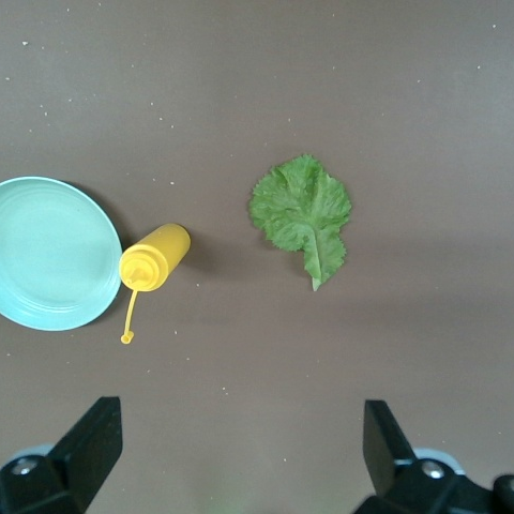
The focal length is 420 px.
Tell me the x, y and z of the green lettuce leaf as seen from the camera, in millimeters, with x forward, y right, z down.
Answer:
(518, 33, -66)
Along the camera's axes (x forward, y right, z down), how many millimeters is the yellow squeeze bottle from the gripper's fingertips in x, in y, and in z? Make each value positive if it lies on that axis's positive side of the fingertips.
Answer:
(222, -106, -56)
